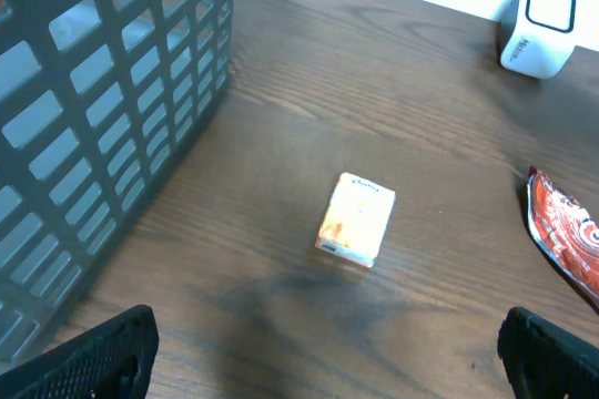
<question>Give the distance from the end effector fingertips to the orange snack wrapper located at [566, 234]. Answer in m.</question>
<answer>about 0.335 metres</answer>
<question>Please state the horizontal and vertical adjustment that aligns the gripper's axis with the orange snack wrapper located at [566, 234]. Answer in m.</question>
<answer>right 0.228 metres / down 0.107 metres</answer>
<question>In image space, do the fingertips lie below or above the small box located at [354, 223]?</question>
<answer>below</answer>
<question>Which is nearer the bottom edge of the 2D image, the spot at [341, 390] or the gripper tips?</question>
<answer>the spot at [341, 390]</answer>
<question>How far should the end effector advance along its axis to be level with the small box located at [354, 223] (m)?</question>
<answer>about 0.197 metres</answer>
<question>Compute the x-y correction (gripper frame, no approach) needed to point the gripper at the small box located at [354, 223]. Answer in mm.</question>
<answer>right 23 millimetres / down 81 millimetres</answer>
